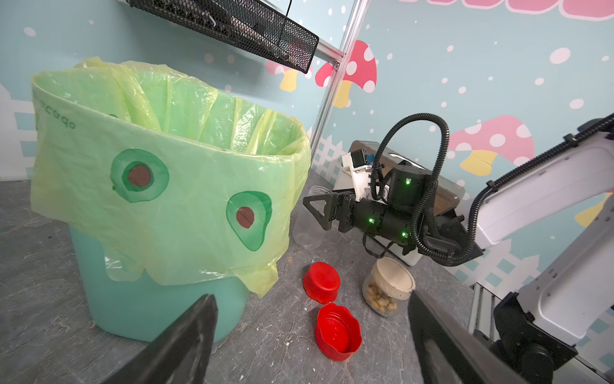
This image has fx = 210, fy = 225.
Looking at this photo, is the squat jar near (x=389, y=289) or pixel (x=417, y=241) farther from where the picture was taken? The squat jar near (x=389, y=289)
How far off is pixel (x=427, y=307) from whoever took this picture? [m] Approx. 0.082 metres
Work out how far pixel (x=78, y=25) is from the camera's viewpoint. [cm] Approx. 37.9 centimetres
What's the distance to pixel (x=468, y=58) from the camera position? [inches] Approx. 23.6 inches
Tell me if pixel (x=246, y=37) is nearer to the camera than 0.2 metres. No
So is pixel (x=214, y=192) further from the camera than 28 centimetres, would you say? No
